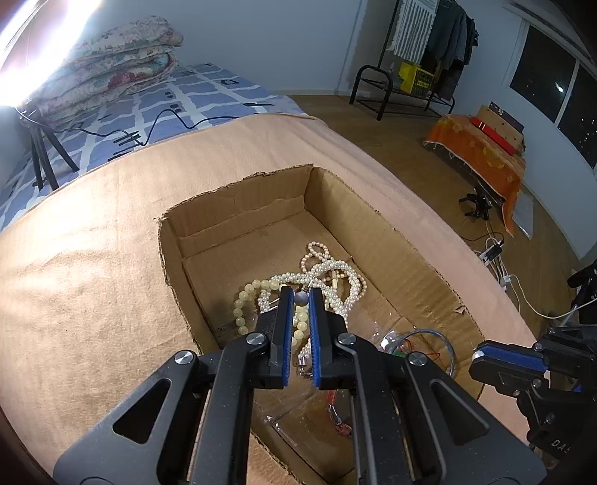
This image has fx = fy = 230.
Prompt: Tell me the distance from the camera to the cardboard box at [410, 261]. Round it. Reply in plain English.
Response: About 7 inches from the camera.

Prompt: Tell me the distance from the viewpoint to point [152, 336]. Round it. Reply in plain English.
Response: Looks like 6 inches.

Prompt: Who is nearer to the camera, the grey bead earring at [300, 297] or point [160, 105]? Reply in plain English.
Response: The grey bead earring at [300, 297] is the nearer one.

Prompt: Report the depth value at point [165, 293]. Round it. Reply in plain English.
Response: 7 inches.

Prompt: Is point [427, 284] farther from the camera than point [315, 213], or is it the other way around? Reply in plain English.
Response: Looks like point [315, 213].

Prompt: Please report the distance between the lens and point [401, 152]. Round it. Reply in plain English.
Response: Roughly 48 inches.

